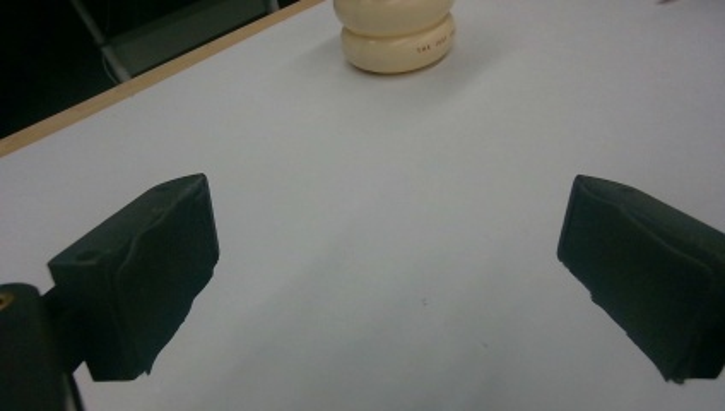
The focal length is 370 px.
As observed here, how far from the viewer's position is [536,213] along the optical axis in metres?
0.20

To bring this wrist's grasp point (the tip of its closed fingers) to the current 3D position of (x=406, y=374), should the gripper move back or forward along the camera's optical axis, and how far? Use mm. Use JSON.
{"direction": "forward", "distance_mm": 46}

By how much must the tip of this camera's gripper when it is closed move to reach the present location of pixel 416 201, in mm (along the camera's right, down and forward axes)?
(27, 2, 111)

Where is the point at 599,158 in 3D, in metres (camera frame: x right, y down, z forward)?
(0.142, -0.028, 0.220)

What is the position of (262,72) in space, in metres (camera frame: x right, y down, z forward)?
(-0.099, -0.132, 0.368)

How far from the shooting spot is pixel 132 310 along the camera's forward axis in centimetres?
6.2

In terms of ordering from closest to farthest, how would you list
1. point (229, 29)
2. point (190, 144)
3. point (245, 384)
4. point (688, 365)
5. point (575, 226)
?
point (688, 365) → point (575, 226) → point (245, 384) → point (190, 144) → point (229, 29)

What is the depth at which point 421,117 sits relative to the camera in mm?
275

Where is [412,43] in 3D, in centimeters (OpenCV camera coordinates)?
(4.1, -13.2, 30.1)

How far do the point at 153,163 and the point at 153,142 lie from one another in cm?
3.1

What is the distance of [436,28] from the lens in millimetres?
304

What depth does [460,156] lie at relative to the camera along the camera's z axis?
23.9 centimetres

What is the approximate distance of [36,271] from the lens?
0.22 metres

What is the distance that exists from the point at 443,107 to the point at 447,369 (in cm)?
19.2

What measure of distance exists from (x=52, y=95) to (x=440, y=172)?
166.4 cm

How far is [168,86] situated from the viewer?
380 mm

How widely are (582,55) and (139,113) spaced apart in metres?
0.40

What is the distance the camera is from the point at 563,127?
0.24 metres

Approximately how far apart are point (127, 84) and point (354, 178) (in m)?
0.37

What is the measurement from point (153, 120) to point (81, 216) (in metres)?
0.12

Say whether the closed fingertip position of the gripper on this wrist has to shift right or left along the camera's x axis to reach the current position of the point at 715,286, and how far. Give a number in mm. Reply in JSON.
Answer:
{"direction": "right", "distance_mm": 48}

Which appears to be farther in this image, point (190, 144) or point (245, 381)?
point (190, 144)

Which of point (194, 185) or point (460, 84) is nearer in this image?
point (194, 185)

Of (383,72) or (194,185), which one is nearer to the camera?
(194,185)

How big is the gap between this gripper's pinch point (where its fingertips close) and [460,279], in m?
0.09

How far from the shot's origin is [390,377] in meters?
0.15

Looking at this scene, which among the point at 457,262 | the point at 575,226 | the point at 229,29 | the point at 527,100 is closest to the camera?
the point at 575,226
